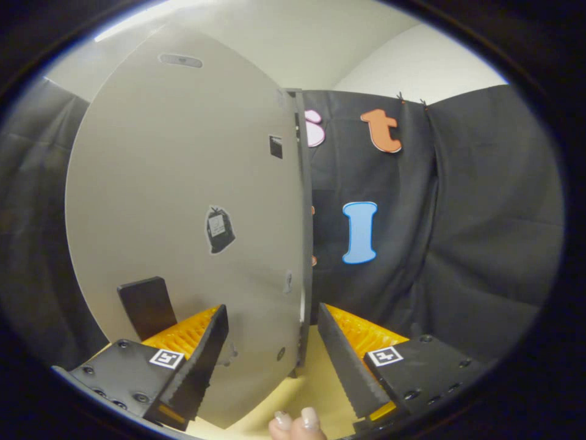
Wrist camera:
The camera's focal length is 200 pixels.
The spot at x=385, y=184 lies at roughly 82 centimetres from the camera.
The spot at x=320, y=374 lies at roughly 48 centimetres from the camera.
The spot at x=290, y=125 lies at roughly 35 centimetres from the camera.
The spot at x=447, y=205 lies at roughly 73 centimetres from the camera.
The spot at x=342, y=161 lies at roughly 82 centimetres from the camera.
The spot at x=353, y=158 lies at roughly 82 centimetres from the camera.
